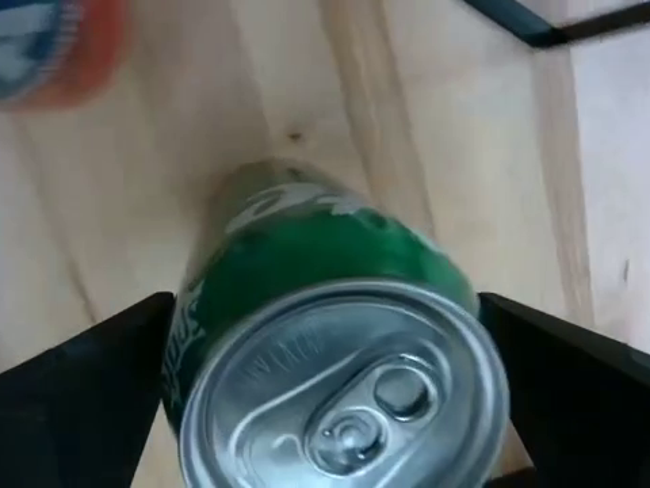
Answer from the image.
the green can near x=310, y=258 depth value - 2.7 inches
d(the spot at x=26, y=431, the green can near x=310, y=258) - 1.8 inches
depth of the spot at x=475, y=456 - 3.0 inches
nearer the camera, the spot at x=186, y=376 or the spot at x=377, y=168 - the spot at x=186, y=376
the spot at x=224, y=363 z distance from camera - 2.5 inches
